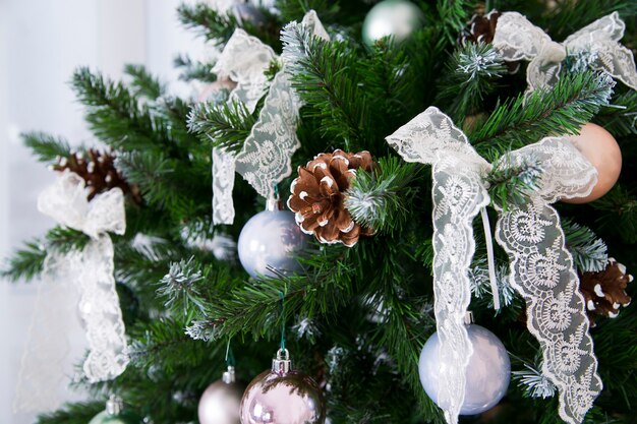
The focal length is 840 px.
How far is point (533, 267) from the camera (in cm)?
54.1
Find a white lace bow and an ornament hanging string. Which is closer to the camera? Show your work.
White lace bow: pixel (88, 287), depth ≈ 69.5 cm
Ornament hanging string: pixel (283, 318), depth ≈ 57.8 cm
Compare the depths: 57.8 < 69.5
Closer to the camera: ornament hanging string
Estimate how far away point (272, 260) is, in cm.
60.9
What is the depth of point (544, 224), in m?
0.544
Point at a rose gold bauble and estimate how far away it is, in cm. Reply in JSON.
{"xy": [598, 159], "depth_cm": 59.0}
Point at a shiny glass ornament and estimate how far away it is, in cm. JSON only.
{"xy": [477, 370], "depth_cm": 55.1}
